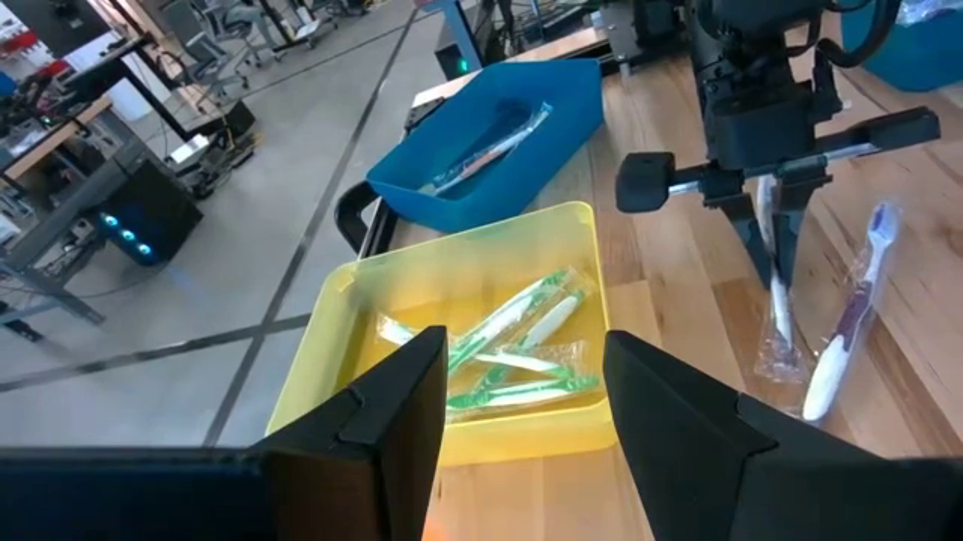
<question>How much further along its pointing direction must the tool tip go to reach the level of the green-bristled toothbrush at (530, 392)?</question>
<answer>about 0.203 metres</answer>
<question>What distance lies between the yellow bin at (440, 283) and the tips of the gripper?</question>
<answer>about 0.362 metres</answer>
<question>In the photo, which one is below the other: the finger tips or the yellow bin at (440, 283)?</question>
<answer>the finger tips</answer>
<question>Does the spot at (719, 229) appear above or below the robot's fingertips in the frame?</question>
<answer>above</answer>
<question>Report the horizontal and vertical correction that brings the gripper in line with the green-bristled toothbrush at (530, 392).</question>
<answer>right by 0.022 metres, then down by 0.143 metres</answer>
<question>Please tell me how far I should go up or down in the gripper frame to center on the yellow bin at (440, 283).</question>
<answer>down by 0.112 metres</answer>
